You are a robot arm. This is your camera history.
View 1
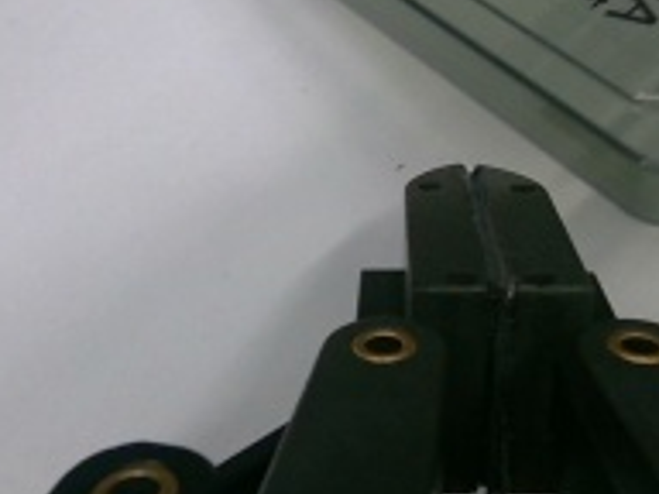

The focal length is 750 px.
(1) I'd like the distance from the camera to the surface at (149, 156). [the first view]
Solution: around 12.9 cm
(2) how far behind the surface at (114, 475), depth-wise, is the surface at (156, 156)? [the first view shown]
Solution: around 6.4 cm
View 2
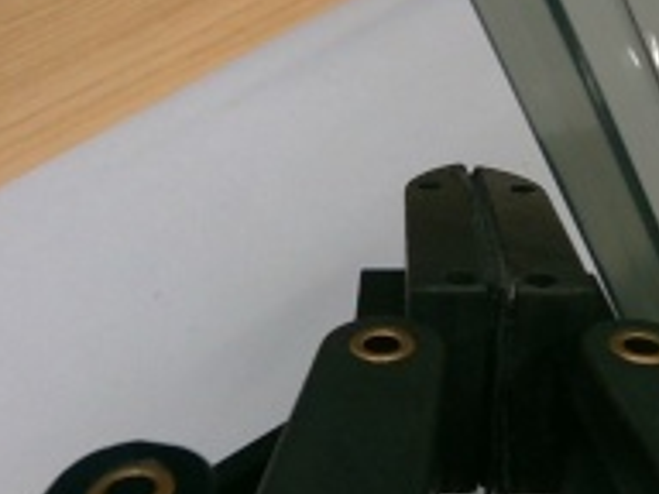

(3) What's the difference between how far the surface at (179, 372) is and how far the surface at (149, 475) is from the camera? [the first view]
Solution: around 4.8 cm
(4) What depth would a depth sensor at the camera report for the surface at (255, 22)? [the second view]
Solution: around 22.0 cm
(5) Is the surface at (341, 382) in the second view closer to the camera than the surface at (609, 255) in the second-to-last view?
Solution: yes
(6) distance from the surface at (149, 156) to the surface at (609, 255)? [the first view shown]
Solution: around 7.6 cm
